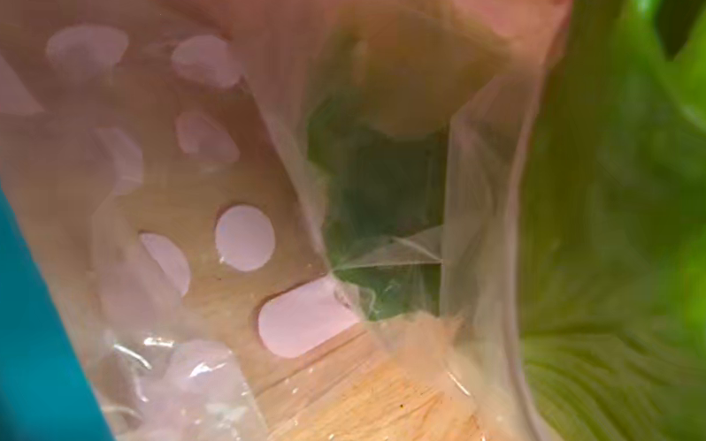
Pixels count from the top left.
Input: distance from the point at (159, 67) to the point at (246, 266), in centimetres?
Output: Approximately 8.0 centimetres.
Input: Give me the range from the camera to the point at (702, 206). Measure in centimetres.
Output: Approximately 7.4 centimetres.
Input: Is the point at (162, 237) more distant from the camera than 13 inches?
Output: No.
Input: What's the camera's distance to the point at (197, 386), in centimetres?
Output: Approximately 24.5 centimetres.
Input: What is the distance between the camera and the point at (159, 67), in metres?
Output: Approximately 0.269 metres.
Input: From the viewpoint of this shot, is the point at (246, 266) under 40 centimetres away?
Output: Yes.
